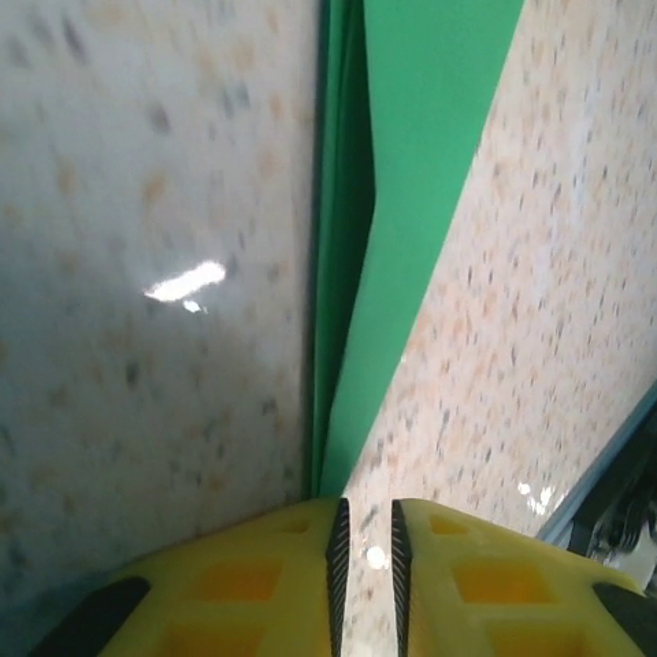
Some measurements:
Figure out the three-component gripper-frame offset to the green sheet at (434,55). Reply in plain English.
0.008 m to the right, 0.073 m up and 0.014 m forward, relative to the hand.
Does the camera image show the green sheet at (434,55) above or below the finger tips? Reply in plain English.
In the camera image, the green sheet at (434,55) is above the finger tips.
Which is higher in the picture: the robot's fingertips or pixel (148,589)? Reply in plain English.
The robot's fingertips are higher in the picture.
